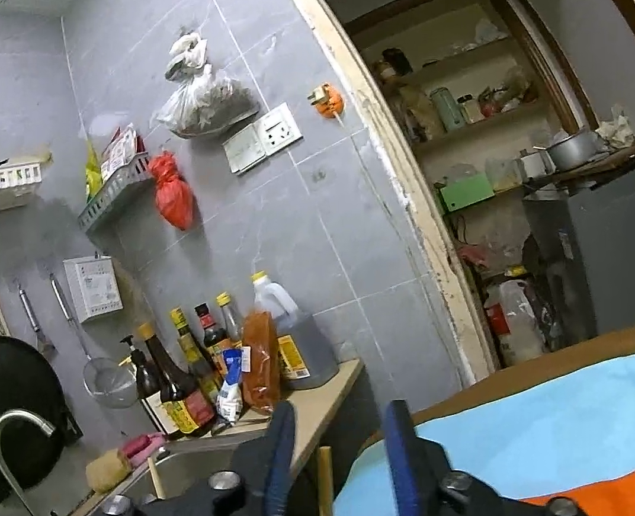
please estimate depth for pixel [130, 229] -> about 3.1 feet
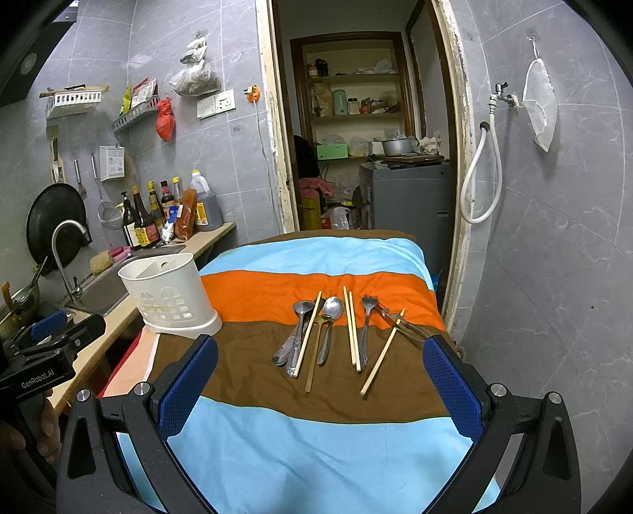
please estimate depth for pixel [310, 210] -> about 5.9 feet
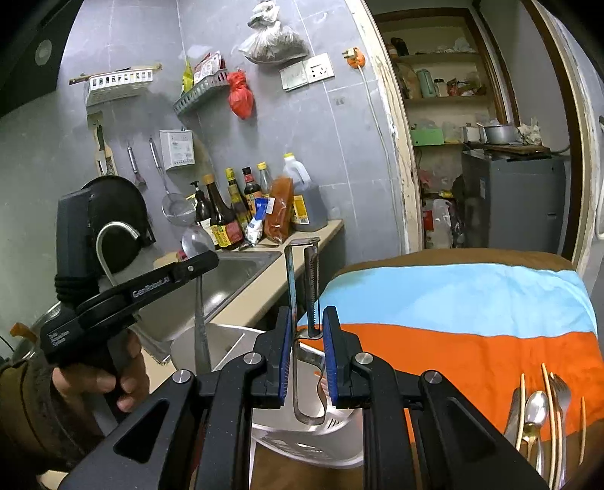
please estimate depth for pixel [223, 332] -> about 0.7 feet
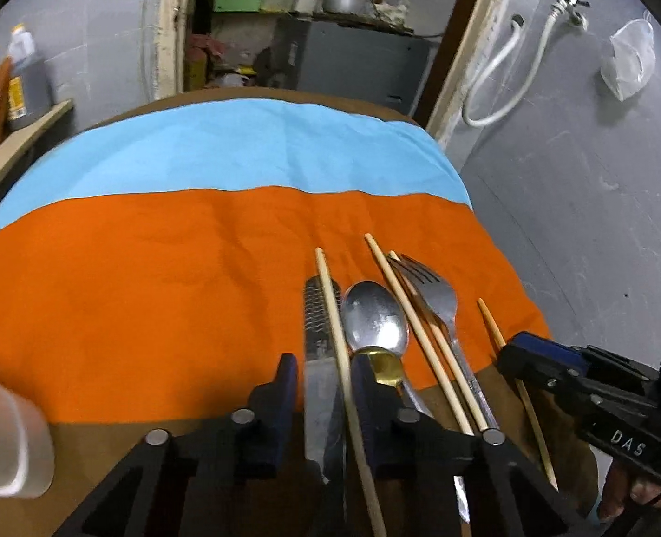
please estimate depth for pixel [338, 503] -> about 0.3 feet
